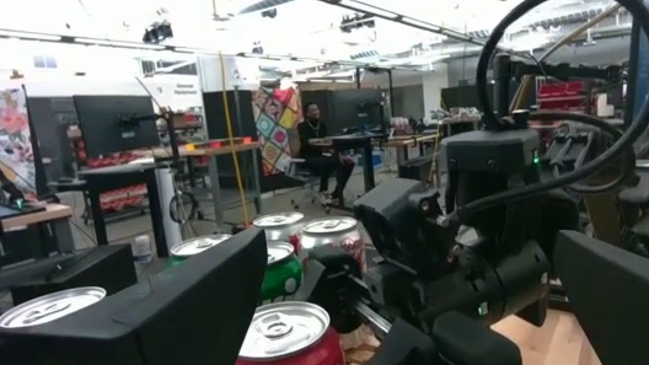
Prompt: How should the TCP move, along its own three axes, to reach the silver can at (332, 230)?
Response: Left: 5.2 cm / down: 12.0 cm / forward: 23.9 cm

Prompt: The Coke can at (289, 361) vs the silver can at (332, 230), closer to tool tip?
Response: The Coke can

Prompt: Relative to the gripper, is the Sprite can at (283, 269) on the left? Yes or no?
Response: Yes

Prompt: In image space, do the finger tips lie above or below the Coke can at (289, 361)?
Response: Above

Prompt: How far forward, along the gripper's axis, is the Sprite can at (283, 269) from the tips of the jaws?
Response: Roughly 16.3 cm

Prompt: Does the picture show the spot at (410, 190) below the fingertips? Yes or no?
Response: No

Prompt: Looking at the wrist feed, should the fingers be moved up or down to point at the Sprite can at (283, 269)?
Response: Down

